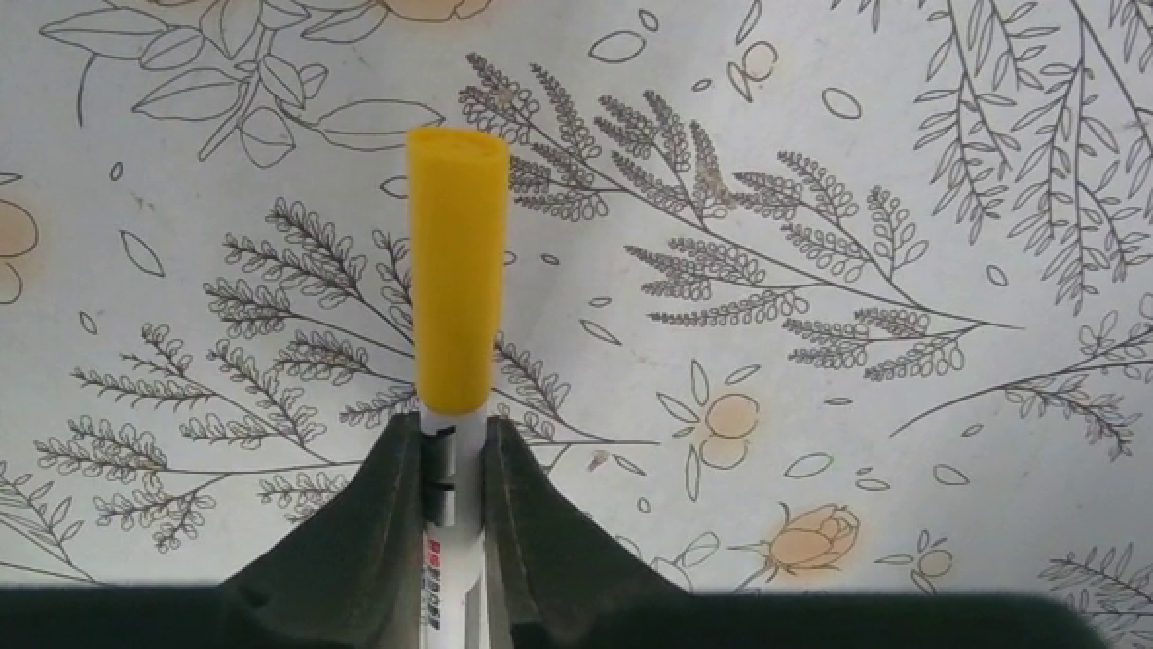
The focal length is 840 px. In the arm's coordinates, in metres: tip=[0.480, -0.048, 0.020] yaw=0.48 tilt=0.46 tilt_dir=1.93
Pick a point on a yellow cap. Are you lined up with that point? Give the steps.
Yellow cap: at (446, 199)
Going straight down, the gripper lands at: (456, 398)
Error right in the picture ≈ -0.002 m
Error up in the picture ≈ 0.048 m
Picture right, in the arm's axes = (cos(yaw), sin(yaw)) = (cos(0.48), sin(0.48)) = (0.887, 0.462)
Picture up, in the arm's axes = (-sin(yaw), cos(yaw)) = (-0.462, 0.887)
Move = error right × picture right + error up × picture up = -0.002 × (0.887, 0.462) + 0.048 × (-0.462, 0.887) = (-0.024, 0.042) m
Goal = tip + move = (0.480, -0.048) + (-0.024, 0.042) = (0.456, -0.006) m
Distance to move = √((-0.024)² + 0.042²) = 0.048 m
Lined up (within 0.02 m)? 0.048 ≥ 0.02, so no
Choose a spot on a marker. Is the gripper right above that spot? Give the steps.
Marker: at (458, 297)
Going straight down, the gripper lands at: (456, 398)
Error right in the picture ≈ 0.000 m
Error up in the picture ≈ 0.034 m
Picture right, in the arm's axes = (cos(yaw), sin(yaw)) = (cos(0.48), sin(0.48)) = (0.887, 0.462)
Picture up, in the arm's axes = (-sin(yaw), cos(yaw)) = (-0.462, 0.887)
Move = error right × picture right + error up × picture up = 0.000 × (0.887, 0.462) + 0.034 × (-0.462, 0.887) = (-0.016, 0.030) m
Goal = tip + move = (0.480, -0.048) + (-0.016, 0.030) = (0.464, -0.018) m
Distance to move = √((-0.016)² + 0.030²) = 0.034 m
Lined up (within 0.02 m)? 0.034 ≥ 0.02, so no
